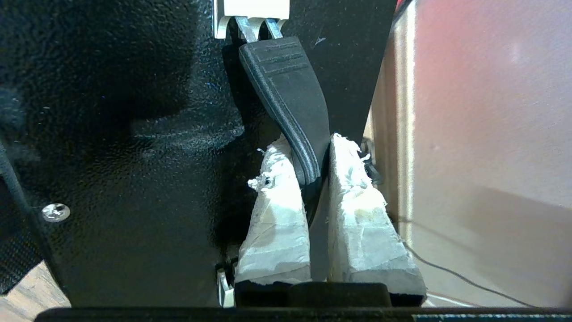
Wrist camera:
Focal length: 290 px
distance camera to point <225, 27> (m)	0.101
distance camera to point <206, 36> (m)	0.103
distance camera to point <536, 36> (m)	0.247
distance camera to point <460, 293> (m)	0.494
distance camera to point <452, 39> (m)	0.310
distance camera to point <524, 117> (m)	0.284
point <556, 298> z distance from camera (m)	0.341
